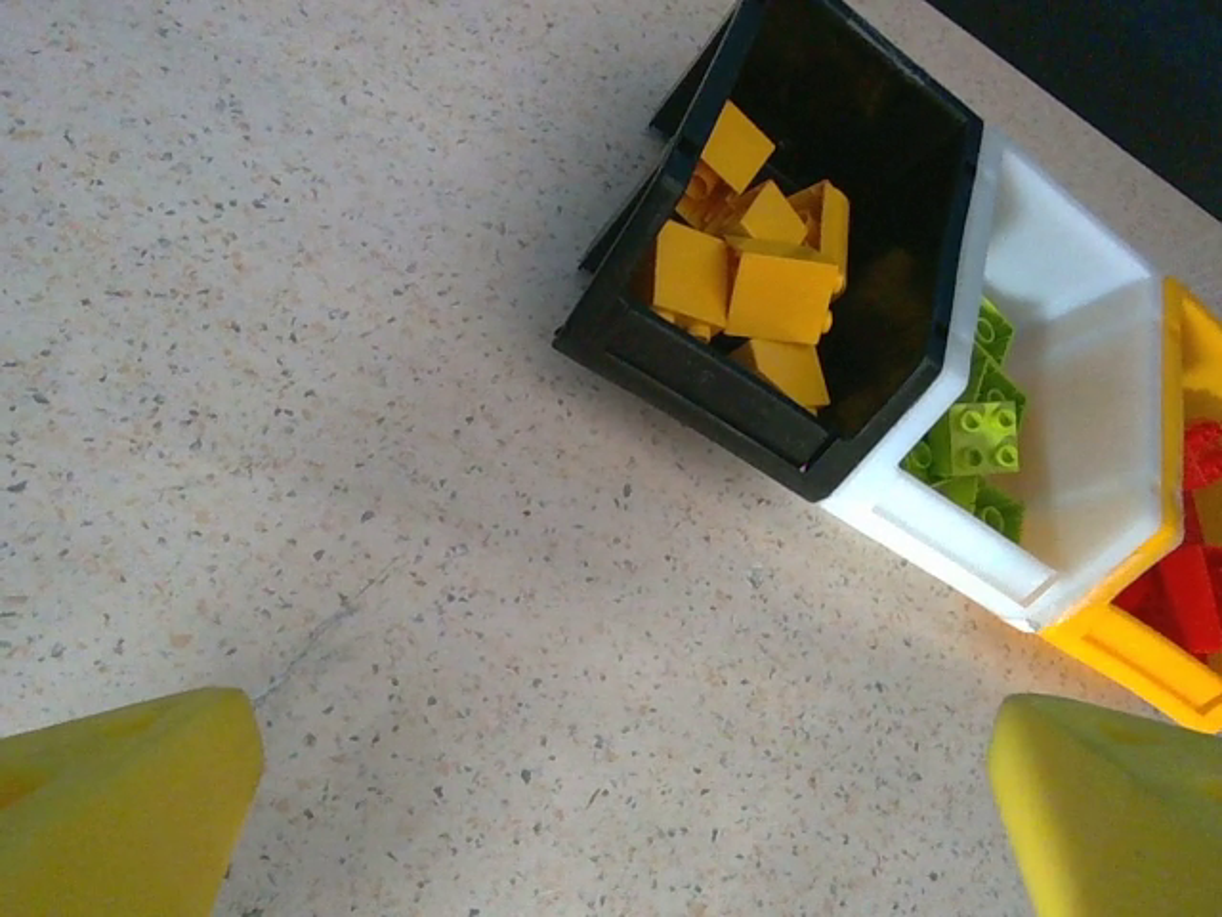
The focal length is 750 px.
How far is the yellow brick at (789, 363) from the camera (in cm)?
30.5
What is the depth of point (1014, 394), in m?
0.351
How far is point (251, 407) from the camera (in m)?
0.231
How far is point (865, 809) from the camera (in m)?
0.287
